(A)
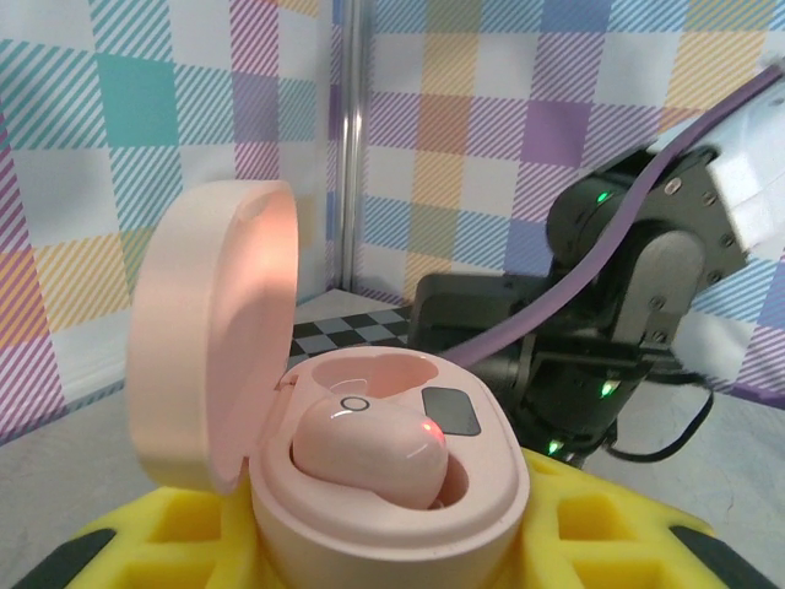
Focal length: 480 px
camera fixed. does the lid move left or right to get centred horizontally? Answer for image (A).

right

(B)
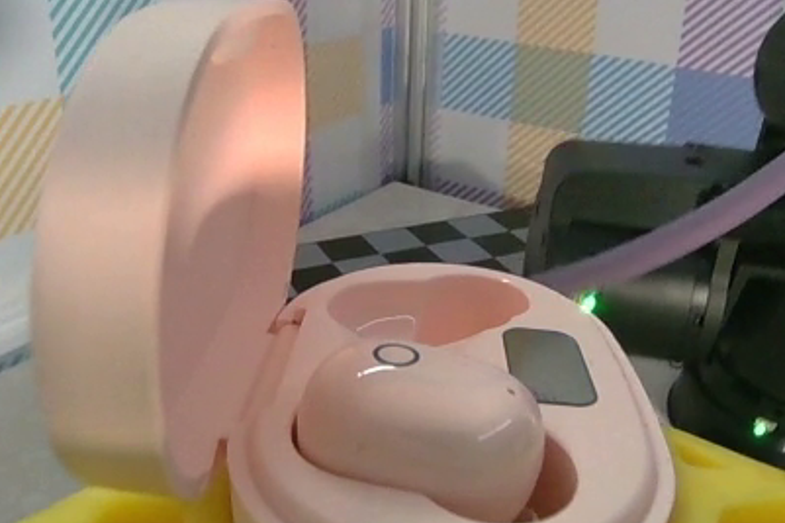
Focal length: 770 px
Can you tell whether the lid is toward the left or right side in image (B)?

left

